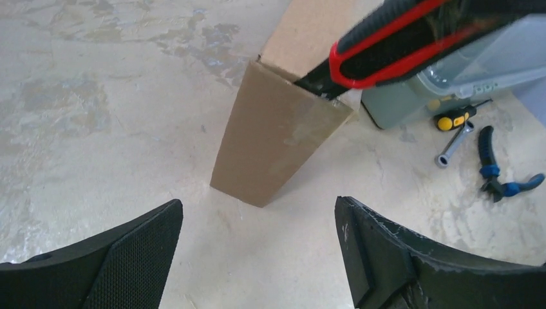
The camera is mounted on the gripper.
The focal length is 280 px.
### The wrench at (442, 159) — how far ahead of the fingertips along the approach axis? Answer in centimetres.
19.3 cm

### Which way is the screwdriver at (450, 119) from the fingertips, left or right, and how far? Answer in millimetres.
279 mm to the right

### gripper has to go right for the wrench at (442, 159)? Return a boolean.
True

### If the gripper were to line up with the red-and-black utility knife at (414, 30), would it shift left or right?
Right

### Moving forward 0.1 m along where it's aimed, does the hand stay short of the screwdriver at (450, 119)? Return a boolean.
True

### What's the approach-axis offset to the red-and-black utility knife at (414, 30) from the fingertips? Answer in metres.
0.027 m

